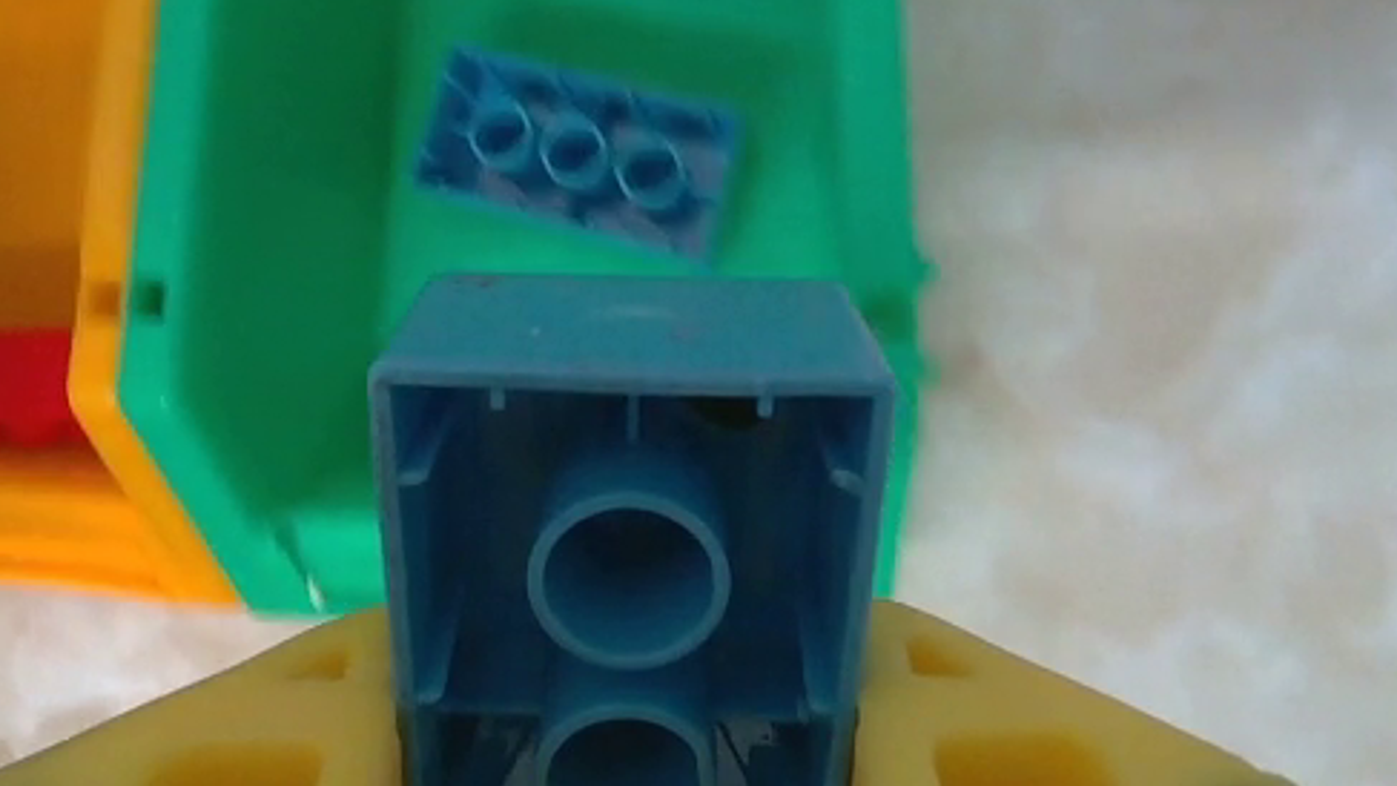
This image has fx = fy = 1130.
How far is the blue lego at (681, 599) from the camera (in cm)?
6.8
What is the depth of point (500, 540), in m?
0.078
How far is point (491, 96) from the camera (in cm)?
23.2
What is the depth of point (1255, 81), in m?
0.224
